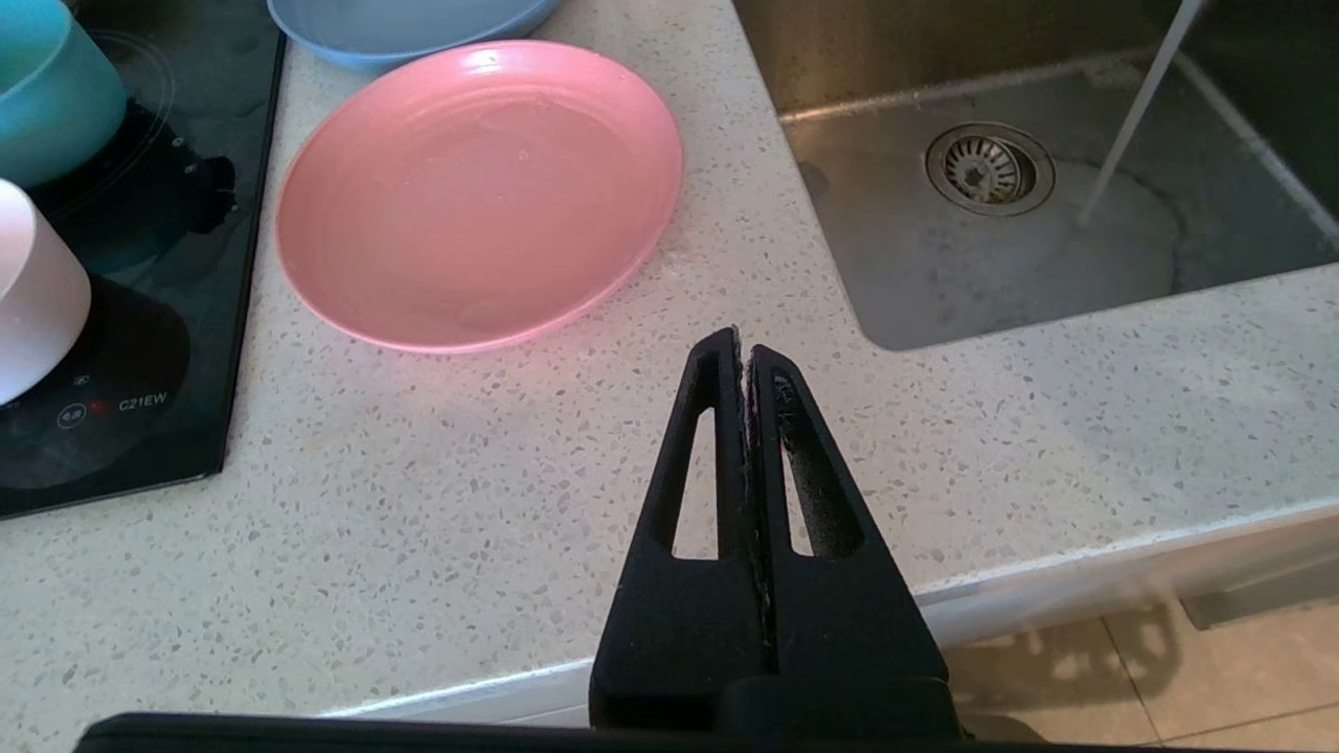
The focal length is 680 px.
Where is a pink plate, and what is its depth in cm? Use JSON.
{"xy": [476, 192], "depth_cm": 36.3}
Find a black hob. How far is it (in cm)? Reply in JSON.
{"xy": [126, 346], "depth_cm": 33.0}
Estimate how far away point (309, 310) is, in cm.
33.1
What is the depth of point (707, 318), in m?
0.309
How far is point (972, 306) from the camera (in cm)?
56.6
